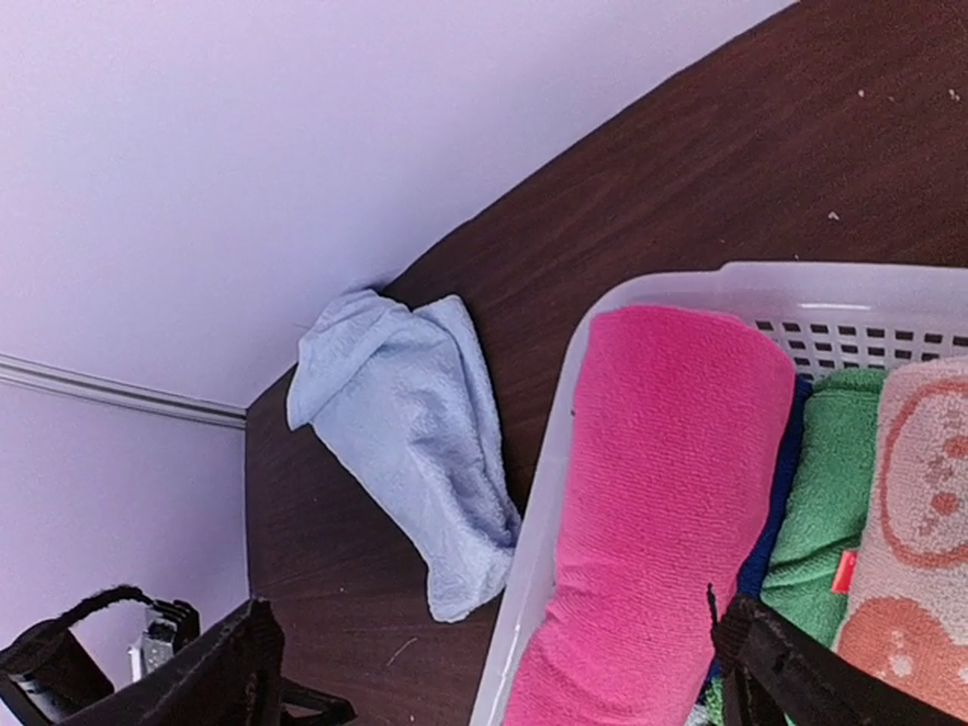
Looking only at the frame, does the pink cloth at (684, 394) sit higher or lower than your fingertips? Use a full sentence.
The pink cloth at (684, 394) is higher in the frame.

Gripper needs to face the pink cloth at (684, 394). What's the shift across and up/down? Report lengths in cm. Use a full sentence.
To aim the arm at the pink cloth at (684, 394), jog it 5 centimetres to the right and 2 centimetres up.

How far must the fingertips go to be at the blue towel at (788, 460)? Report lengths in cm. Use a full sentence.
The blue towel at (788, 460) sits 13 centimetres from the gripper's fingertips.

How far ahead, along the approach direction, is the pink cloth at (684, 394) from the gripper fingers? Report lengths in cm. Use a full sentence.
The pink cloth at (684, 394) lies ahead of the gripper tips, along the gripper axis, by 6 centimetres.

